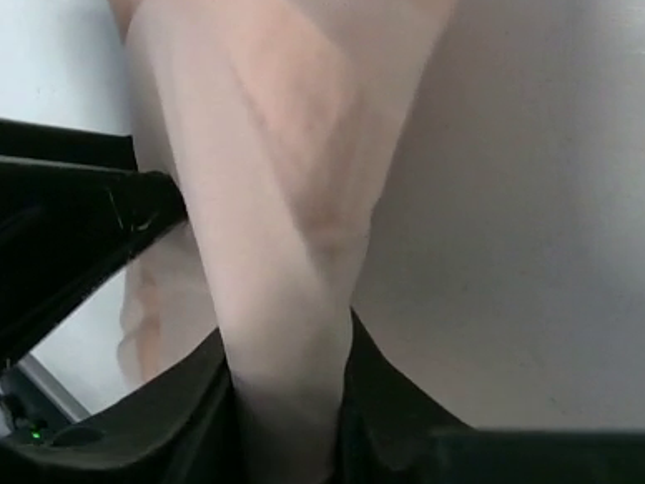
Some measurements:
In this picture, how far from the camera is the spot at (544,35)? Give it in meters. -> Approximately 0.106 meters.
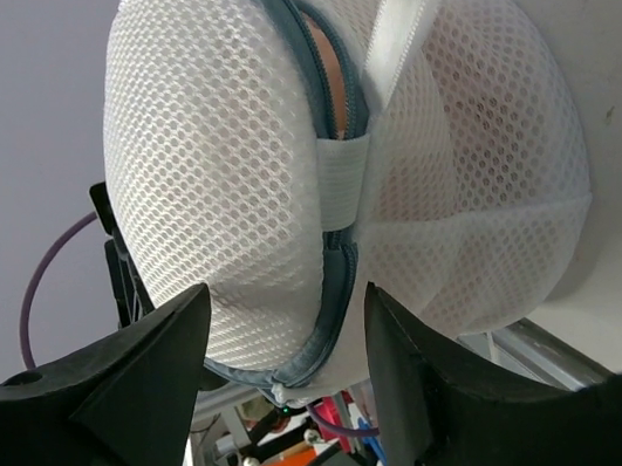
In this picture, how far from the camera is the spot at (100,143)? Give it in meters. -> Approximately 0.647 meters.
